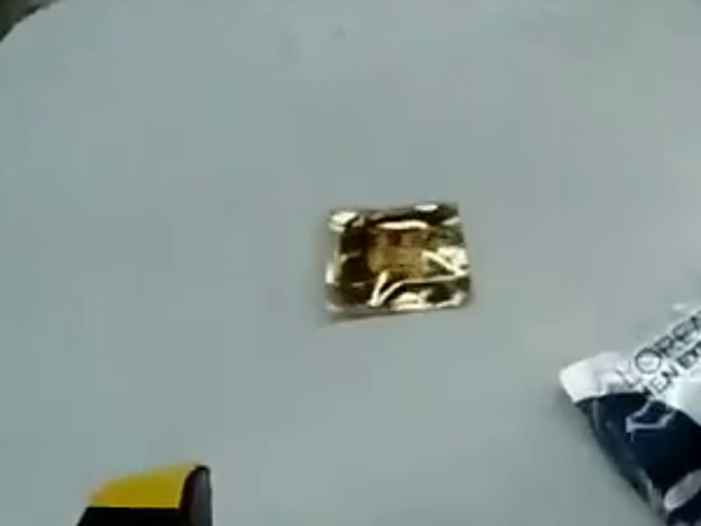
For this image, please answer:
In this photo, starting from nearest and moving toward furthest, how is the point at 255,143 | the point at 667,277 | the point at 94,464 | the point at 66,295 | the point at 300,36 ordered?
the point at 94,464, the point at 667,277, the point at 66,295, the point at 255,143, the point at 300,36

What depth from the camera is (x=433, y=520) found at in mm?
153

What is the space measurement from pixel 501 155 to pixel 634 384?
15.2 centimetres

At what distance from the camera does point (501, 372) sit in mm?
185

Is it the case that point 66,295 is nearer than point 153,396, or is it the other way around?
point 153,396

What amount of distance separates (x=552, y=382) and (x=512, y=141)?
15.6cm

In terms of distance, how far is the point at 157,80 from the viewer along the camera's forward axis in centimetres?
38.5

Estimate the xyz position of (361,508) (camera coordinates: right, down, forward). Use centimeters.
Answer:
(0.0, 8.6, 15.9)

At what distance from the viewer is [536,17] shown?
39.8 cm

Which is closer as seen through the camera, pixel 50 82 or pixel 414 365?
pixel 414 365

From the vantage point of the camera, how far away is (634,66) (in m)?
0.33

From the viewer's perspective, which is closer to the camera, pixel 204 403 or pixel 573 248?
pixel 204 403

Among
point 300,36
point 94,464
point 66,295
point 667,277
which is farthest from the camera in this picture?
point 300,36

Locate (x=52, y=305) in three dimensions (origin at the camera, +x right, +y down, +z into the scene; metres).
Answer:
(-0.168, 0.023, 0.238)

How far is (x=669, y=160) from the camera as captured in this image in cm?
25.3

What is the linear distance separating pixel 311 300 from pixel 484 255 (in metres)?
0.08

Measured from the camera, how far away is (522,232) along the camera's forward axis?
9.04 inches

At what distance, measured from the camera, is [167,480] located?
3.79 inches

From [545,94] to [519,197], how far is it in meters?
0.11

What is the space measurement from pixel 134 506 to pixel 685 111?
0.39 meters

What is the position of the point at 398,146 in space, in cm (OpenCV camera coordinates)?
(2.7, -6.8, 28.3)

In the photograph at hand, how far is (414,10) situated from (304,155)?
232 mm

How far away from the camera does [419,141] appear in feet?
0.93
